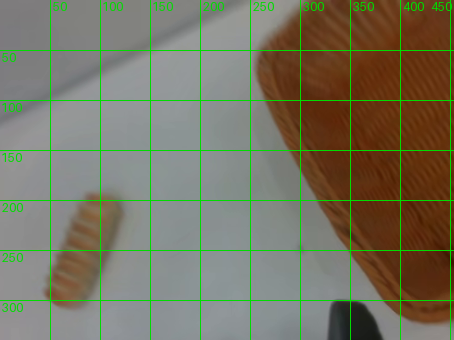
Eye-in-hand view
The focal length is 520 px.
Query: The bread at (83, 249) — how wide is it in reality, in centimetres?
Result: roughly 6.0 cm
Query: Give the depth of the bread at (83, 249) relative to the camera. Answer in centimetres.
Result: roughly 59.3 cm
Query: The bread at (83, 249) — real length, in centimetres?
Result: roughly 14.4 cm
